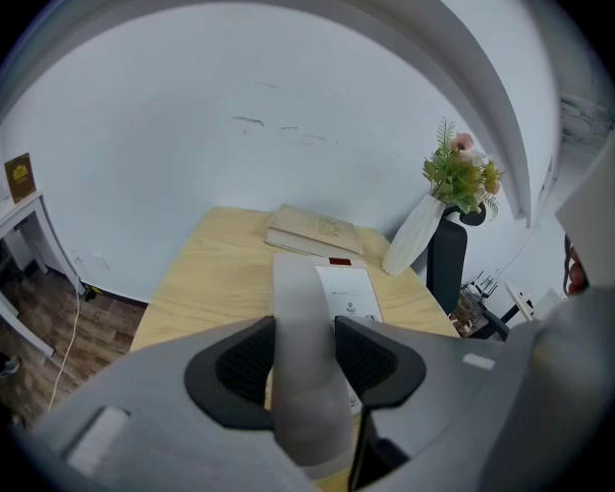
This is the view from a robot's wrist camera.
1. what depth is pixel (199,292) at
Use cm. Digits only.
21
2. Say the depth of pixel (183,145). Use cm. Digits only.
30
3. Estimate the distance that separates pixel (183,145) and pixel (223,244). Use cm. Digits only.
31
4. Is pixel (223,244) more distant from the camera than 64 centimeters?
No.
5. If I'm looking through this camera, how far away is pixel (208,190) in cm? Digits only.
39
